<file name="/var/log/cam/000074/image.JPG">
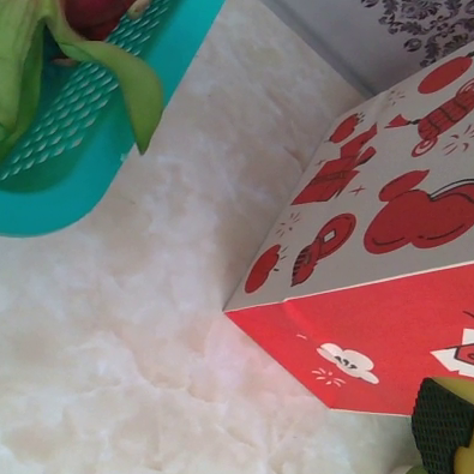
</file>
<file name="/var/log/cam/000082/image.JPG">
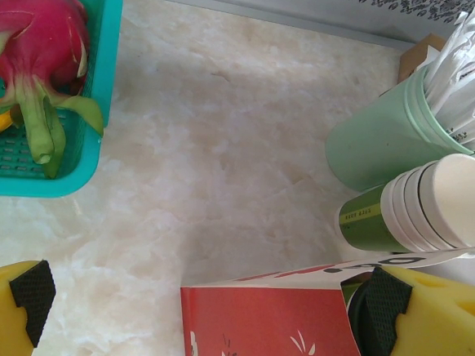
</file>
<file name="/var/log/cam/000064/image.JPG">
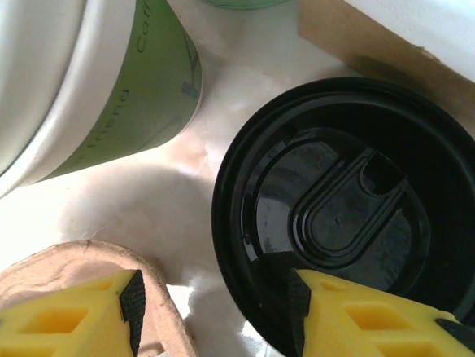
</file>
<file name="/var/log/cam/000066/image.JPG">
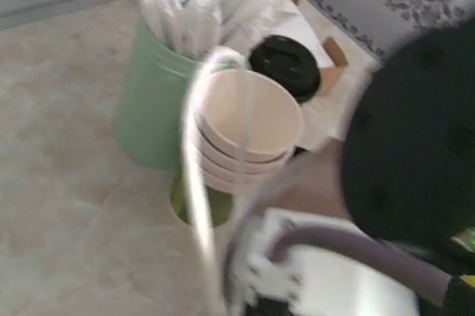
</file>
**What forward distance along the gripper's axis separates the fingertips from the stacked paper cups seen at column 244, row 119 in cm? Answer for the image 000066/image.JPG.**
32.3 cm more.

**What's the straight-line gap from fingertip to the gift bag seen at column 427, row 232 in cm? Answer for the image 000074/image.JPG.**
15.2 cm, roughly.

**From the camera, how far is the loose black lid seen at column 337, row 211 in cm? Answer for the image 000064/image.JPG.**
Maybe 12.7 cm.

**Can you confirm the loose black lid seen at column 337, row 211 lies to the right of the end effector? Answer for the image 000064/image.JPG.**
Yes

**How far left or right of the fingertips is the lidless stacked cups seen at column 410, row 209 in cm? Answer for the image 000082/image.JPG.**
18.2 cm right or so.

